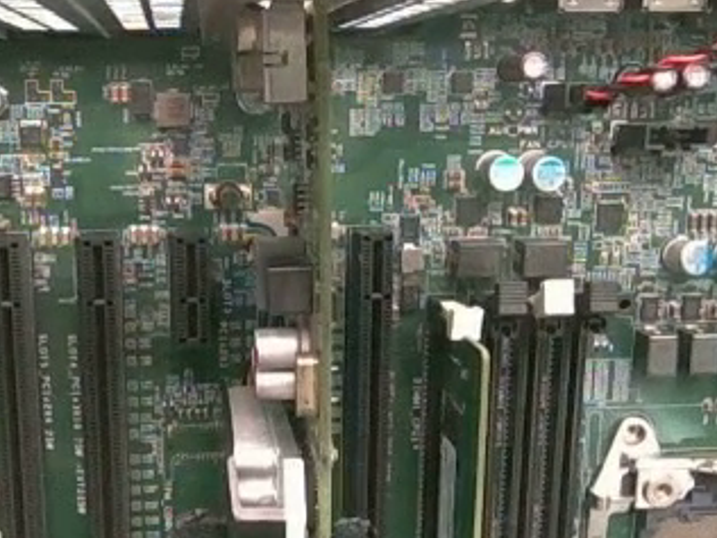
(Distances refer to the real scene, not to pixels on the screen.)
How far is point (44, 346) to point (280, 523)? Approximately 95 mm.
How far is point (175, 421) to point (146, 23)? Approximately 93 mm.
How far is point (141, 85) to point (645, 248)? Approximately 124 mm.
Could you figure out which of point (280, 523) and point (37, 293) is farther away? Point (37, 293).
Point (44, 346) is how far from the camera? Approximately 199 mm.
